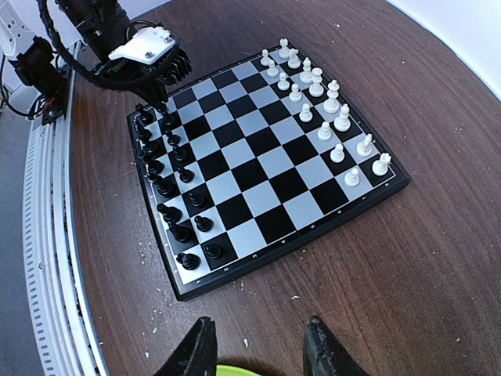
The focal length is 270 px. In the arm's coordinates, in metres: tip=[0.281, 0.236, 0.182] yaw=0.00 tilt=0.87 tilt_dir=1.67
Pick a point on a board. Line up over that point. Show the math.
Board: at (270, 183)
Spot straight below the gripper: (278, 314)
Gap right in the picture ≈ -0.002 m
Gap up in the picture ≈ 0.136 m
Picture right, in the arm's axes = (cos(yaw), sin(yaw)) = (cos(0.00), sin(0.00)) = (1.000, 0.000)
Picture up, in the arm's axes = (-sin(yaw), cos(yaw)) = (0.000, 1.000)
Move = gap right × picture right + gap up × picture up = -0.002 × (1.000, 0.000) + 0.136 × (0.000, 1.000) = (-0.002, 0.136) m
New position = tip + move = (0.281, 0.236) + (-0.002, 0.136) = (0.279, 0.372) m
Distance to move = √((-0.002)² + 0.136²) = 0.136 m
Lined up already (within 0.02 m)? 0.136 ≥ 0.02, so no
